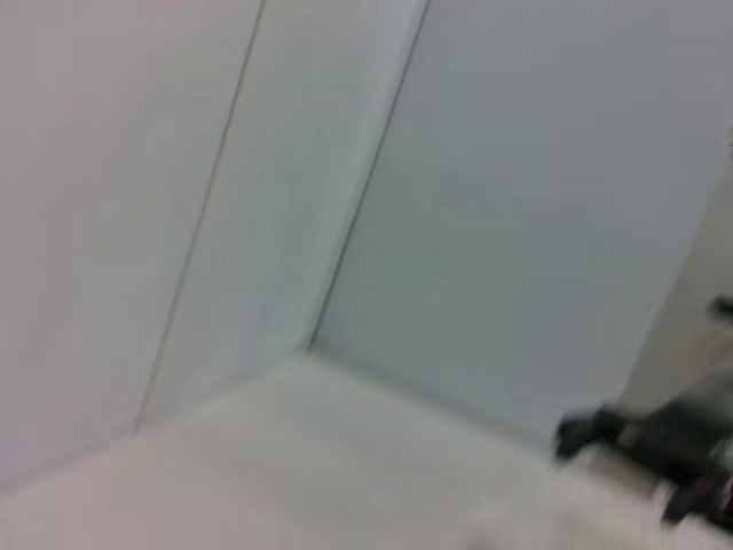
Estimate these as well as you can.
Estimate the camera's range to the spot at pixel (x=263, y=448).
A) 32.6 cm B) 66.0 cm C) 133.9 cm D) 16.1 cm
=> B) 66.0 cm
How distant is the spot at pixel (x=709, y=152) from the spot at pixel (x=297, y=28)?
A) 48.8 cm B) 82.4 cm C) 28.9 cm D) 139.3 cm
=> A) 48.8 cm
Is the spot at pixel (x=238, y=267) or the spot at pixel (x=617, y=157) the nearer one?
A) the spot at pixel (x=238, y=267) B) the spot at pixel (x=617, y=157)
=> A) the spot at pixel (x=238, y=267)
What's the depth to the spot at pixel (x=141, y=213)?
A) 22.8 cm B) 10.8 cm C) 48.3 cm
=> C) 48.3 cm
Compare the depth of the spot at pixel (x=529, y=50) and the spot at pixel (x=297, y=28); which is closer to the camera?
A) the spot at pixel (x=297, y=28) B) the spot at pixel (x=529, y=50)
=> A) the spot at pixel (x=297, y=28)
